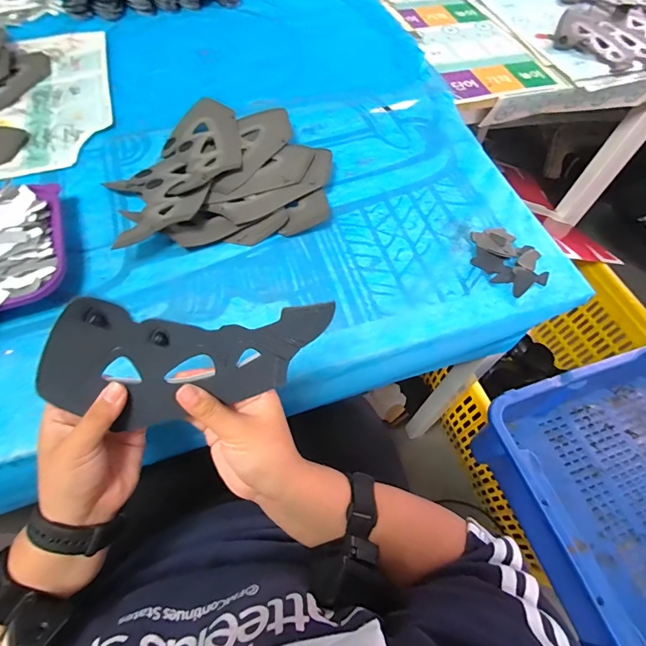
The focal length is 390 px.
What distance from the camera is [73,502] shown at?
284 mm

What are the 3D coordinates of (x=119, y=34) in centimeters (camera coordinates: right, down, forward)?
(-40.6, -57.3, 78.2)

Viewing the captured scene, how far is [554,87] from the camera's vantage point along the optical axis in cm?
75.3

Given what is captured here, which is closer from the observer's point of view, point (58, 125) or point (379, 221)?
point (379, 221)

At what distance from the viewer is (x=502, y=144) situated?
72.45 inches

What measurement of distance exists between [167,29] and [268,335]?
86.5 centimetres

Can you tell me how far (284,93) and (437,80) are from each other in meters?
0.28

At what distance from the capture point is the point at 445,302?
475 millimetres

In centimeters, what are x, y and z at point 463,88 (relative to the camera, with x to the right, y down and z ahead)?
(26.2, -43.8, 73.4)

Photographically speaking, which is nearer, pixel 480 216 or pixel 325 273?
pixel 325 273

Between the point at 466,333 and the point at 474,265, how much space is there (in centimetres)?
9.9

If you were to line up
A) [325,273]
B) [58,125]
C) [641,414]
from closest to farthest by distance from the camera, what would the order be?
[325,273]
[58,125]
[641,414]

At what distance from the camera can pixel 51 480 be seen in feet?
0.91

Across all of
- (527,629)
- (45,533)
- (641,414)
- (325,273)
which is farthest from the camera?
(641,414)

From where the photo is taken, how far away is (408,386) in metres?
1.19

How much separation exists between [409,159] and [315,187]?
183 millimetres

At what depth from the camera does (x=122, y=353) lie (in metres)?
0.27

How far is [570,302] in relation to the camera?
49.0 cm

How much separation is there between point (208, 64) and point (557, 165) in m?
1.70

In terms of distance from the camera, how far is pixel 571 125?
6.115ft

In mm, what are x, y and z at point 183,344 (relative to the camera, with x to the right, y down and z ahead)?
(-97, 15, 272)

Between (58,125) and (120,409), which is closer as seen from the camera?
(120,409)

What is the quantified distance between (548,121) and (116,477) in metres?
2.24
